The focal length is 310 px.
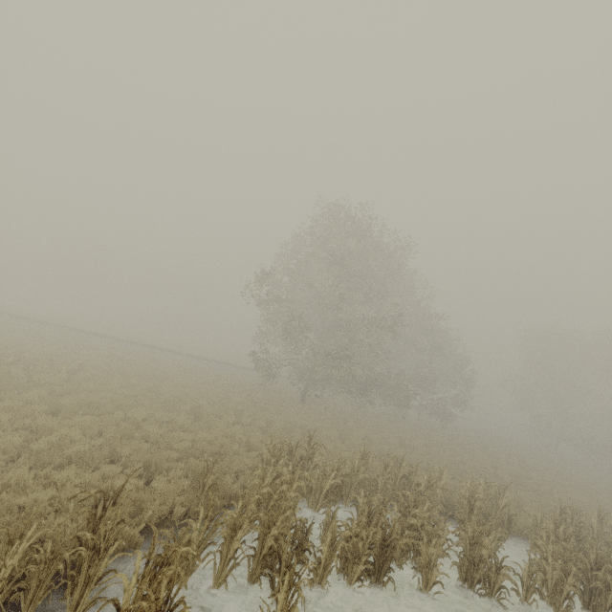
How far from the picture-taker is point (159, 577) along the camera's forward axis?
13.4 ft

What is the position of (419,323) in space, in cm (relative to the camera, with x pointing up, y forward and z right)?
(-180, 3120, 1155)

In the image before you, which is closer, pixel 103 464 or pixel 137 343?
pixel 103 464

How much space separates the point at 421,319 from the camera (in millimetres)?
32438

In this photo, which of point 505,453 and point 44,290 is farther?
point 44,290

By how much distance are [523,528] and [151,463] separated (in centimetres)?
1449

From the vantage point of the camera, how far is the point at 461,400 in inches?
1357

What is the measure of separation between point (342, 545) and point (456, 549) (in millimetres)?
5988

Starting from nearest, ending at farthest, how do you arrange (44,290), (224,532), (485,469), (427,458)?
(224,532), (427,458), (485,469), (44,290)

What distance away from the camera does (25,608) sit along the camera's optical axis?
4352 mm

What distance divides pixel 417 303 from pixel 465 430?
63.3ft

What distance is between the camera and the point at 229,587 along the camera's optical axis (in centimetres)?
620

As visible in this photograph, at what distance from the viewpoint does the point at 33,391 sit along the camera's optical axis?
38.5 feet

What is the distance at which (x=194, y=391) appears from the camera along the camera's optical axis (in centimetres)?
2041

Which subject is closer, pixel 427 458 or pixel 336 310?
pixel 427 458

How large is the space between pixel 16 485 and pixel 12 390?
22.7 feet

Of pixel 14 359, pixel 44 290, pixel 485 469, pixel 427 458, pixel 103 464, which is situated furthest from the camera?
pixel 44 290

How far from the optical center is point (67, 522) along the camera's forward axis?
637cm
